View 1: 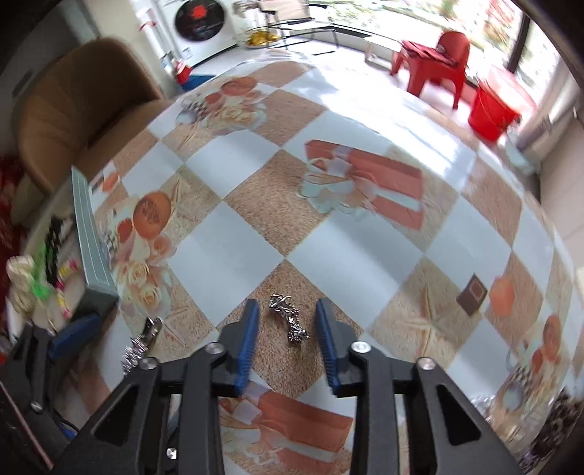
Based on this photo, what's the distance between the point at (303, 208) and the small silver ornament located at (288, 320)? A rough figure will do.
~7 cm
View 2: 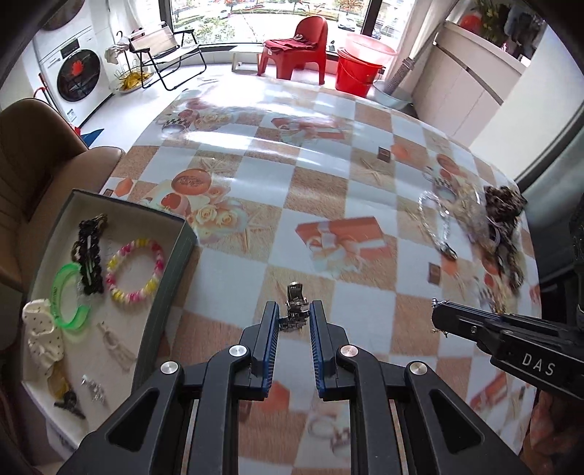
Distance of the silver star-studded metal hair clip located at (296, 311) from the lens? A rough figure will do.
~13 cm
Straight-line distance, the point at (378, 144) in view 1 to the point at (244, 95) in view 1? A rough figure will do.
~15 cm
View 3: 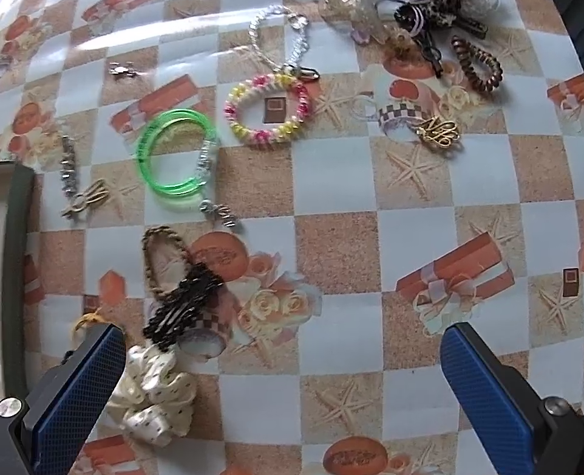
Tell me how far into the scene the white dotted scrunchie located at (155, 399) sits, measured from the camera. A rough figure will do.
~24 cm
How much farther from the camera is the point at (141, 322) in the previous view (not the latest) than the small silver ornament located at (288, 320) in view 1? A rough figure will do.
4 cm
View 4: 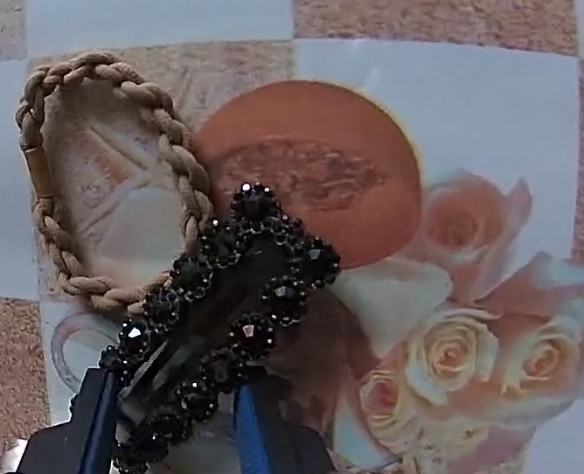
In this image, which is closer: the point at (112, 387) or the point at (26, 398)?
the point at (112, 387)
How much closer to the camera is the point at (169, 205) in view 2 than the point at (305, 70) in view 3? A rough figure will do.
9 cm
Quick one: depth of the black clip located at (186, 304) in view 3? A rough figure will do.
~29 cm
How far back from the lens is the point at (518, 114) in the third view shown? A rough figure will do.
~29 cm
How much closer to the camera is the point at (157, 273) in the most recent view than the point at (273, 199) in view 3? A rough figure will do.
18 cm
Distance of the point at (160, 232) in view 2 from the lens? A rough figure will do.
~20 cm
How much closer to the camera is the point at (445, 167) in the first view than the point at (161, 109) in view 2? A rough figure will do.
98 cm
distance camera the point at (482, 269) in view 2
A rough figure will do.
~24 cm
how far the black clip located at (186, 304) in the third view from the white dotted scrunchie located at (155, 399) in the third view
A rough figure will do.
~8 cm
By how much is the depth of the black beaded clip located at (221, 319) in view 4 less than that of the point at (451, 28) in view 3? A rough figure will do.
19 cm
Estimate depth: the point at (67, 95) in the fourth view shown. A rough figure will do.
~12 cm
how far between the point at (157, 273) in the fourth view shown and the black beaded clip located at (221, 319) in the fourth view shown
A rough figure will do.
~2 cm
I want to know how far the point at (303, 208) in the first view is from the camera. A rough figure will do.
~15 cm
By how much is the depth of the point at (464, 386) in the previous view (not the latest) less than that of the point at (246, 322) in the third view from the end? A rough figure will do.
9 cm
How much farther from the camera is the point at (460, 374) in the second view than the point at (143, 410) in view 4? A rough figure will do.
7 cm
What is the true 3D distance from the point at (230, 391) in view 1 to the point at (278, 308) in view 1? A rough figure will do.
~7 cm
